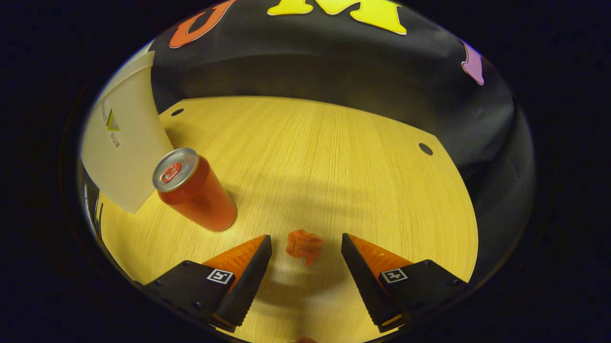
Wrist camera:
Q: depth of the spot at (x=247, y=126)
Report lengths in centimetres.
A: 32.8 cm
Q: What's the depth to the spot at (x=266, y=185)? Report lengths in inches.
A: 8.8 in
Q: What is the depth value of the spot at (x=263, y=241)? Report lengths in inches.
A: 5.1 in
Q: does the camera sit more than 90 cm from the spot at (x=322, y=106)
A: Nope
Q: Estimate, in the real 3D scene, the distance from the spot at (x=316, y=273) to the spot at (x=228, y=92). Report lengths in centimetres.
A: 68.8 cm
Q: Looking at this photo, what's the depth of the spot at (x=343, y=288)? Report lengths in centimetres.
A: 13.2 cm
